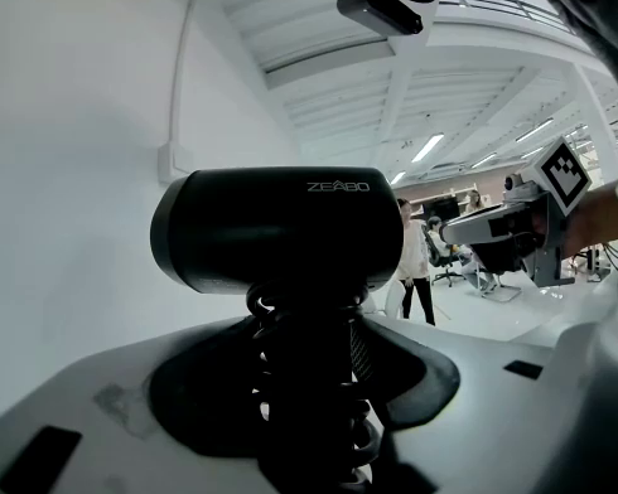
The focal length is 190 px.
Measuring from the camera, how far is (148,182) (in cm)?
30.2

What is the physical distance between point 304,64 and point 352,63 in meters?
0.376

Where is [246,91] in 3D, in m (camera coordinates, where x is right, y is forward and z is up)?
(-0.335, 0.804, 0.840)

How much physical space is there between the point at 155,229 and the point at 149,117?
0.424 m

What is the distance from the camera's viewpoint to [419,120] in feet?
7.397

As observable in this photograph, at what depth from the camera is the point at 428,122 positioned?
7.682 ft

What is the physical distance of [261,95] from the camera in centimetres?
104.0

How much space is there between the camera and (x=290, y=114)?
1.782m

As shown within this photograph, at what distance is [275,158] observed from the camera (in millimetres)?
1152

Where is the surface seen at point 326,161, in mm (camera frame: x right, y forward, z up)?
(333, 3365, 1595)

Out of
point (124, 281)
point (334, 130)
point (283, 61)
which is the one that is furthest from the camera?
point (334, 130)

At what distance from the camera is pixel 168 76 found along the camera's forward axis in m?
0.315

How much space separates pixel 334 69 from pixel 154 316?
5.813 ft

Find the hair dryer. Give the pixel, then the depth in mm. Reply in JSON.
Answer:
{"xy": [279, 232], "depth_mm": 95}

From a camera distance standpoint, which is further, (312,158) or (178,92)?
(312,158)

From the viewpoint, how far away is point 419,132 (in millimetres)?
2646

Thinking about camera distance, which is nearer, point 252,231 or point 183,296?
point 252,231

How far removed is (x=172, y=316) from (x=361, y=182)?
424 millimetres
